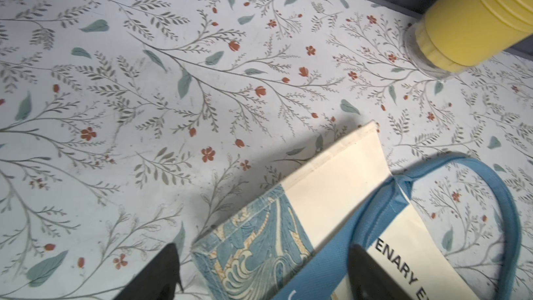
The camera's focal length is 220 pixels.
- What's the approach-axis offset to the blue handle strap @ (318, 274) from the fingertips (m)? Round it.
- About 0.07 meters along the axis.
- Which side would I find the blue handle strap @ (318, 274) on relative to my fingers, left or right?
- Should be right.
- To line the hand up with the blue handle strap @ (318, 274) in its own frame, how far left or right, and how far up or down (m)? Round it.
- Shift 0.06 meters right and 0.13 meters down.
